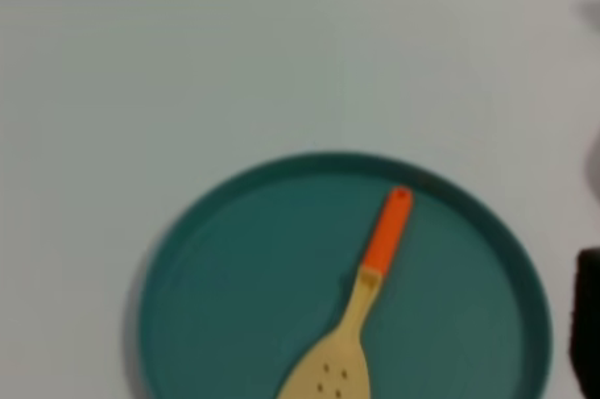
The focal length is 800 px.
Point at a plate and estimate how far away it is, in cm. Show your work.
Position in the image: (203, 287)
Endpoints: (143, 285), (541, 285)
Size in pixels = 541 - 143 = 398 px
True size ≈ 23.0 cm
Distance = focal length × true size / size in pixels = 800 × 23.0 / 398 = 46.2 cm
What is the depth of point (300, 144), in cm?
59.1
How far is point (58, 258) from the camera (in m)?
0.523
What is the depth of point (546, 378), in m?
0.423
